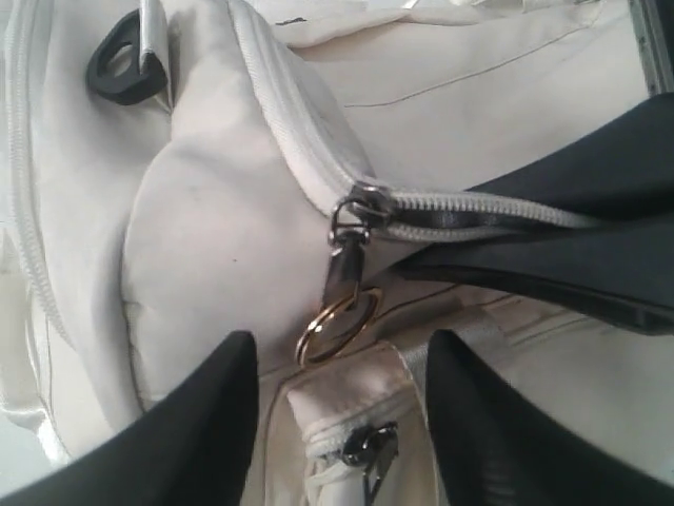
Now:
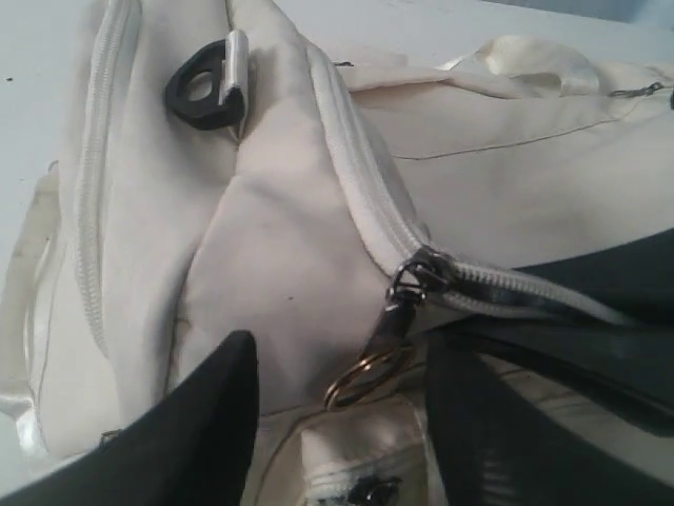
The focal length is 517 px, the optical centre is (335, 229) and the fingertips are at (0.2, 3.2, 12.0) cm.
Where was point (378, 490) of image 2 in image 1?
[374, 437]
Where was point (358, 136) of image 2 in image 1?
[285, 80]
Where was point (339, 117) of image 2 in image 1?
[265, 64]
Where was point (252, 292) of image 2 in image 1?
[193, 261]
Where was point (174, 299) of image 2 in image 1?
[115, 282]
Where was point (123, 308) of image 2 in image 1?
[72, 301]
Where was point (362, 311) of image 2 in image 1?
[312, 261]
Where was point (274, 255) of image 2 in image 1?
[210, 220]
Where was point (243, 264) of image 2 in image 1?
[179, 233]
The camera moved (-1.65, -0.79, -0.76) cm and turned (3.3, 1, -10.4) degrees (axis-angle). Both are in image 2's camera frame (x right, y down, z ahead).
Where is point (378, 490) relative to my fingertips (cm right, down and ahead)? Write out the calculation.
Match in image 1: (374, 437)
Lens distortion: small
With the camera's turn undone = (374, 437) rotated by (-3.3, -1, 10.4) degrees = (324, 475)
Parallax in x = 324 - 378 = -54 px
Pixels from centre = 324 - 335 = -11 px
Depth = (focal length · move right - pixels from centre · move ahead) / parallax = (517 · (-1.65) - (-11) · (-0.76)) / (-54) = (-853.05 - 8.36) / (-54) = -861.41 / (-54) = 16.0 cm
Right of the camera = (x - centre x) · depth / focal length = (378 - 335) · 16.0 / 517 = 1.3 cm
Down from the camera = (y - centre y) · depth / focal length = (490 - 229) · 16.0 / 517 = 8.1 cm
From the fingertips = (right, down, depth) - fingertips = (1.3, 8.1, 16.0) - (0.2, 3.2, 12.0) = (1.1, 4.9, 4.0) cm
Would closing now pinch that exact spot? no
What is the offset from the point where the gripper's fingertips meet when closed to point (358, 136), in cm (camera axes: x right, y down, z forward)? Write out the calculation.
Match in image 1: (285, 80)
Lens distortion: small
With the camera's turn undone = (285, 80) rotated by (-3.3, -1, 10.4) degrees = (301, 104)
Parallax in x = 301 - 358 = -57 px
Pixels from centre = 301 - 335 = -34 px
Depth = (focal length · move right - pixels from centre · move ahead) / parallax = (517 · (-1.65) - (-34) · (-0.76)) / (-57) = (-853.05 - 25.84) / (-57) = -878.89 / (-57) = 15.4 cm
Right of the camera = (x - centre x) · depth / focal length = (358 - 335) · 15.4 / 517 = 0.7 cm
Down from the camera = (y - centre y) · depth / focal length = (136 - 229) · 15.4 / 517 = -2.8 cm
From the fingertips = (right, down, depth) - fingertips = (0.7, -2.8, 15.4) - (0.2, 3.2, 12.0) = (0.5, -6.0, 3.4) cm
Would closing now pinch that exact spot? no
